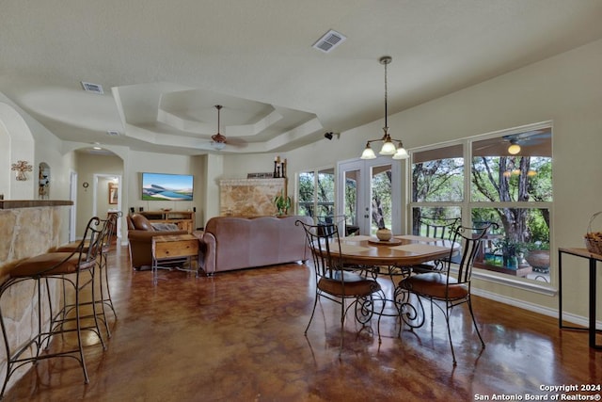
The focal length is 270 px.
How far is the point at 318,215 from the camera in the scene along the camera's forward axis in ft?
22.0

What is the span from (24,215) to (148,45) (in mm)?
1857

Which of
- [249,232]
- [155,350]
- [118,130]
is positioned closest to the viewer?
[155,350]

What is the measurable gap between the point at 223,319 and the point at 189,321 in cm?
31

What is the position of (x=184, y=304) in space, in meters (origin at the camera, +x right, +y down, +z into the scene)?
(-1.28, 1.14, 3.01)

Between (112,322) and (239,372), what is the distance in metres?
1.52

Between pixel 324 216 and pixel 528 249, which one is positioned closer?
pixel 528 249

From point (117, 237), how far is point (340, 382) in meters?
8.51

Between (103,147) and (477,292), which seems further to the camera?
(103,147)

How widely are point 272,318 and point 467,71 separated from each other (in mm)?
3460

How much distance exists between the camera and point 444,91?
3707 millimetres

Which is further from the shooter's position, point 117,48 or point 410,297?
point 410,297

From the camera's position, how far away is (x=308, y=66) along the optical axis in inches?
122

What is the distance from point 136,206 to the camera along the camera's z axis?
7695 millimetres

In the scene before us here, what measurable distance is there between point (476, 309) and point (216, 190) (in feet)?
23.1

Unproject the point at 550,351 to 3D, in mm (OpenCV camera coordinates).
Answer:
(1901, 1146, 2086)

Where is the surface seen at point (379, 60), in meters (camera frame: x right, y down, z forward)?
(0.84, -1.51, 2.95)

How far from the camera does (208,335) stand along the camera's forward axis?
7.59 ft

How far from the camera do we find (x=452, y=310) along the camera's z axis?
2.91 meters

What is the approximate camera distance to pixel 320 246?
222 cm

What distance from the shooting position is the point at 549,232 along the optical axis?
9.51 feet

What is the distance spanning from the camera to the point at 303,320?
2617 millimetres

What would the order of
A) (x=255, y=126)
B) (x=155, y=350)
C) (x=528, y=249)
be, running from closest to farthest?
(x=155, y=350), (x=528, y=249), (x=255, y=126)
